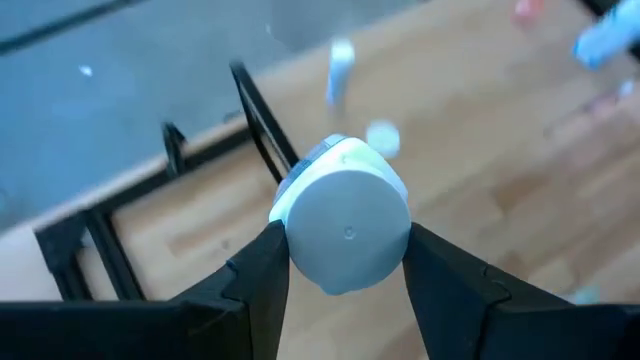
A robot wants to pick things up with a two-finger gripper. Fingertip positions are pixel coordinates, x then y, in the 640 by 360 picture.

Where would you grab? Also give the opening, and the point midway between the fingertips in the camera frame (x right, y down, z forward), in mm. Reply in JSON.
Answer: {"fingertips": [[317, 72], [360, 78]], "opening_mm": 39, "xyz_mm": [15, -95, 286]}

